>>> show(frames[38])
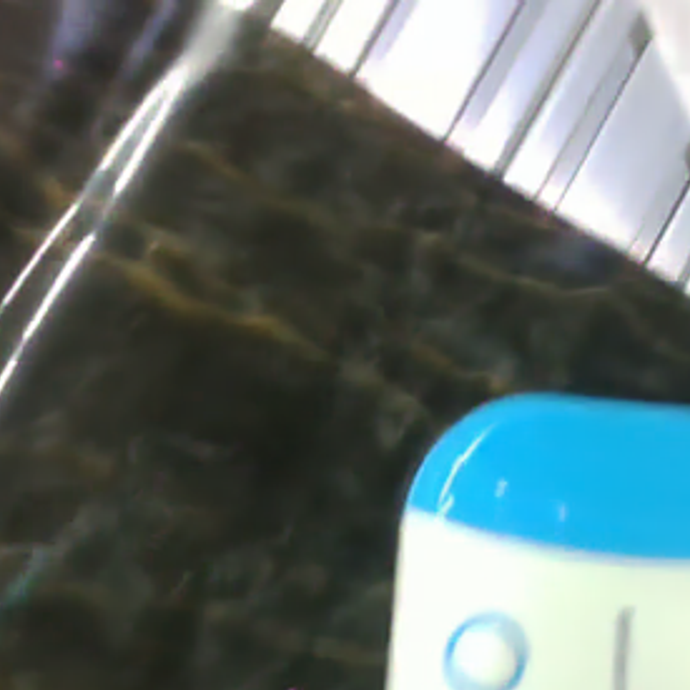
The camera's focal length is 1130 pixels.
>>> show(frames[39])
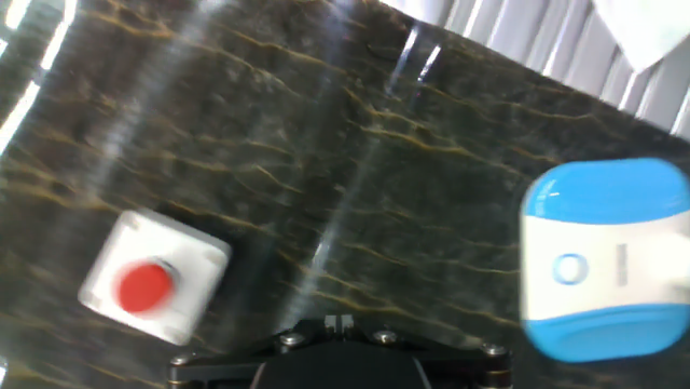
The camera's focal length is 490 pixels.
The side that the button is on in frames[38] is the right.
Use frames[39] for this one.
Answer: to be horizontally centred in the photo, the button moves left.
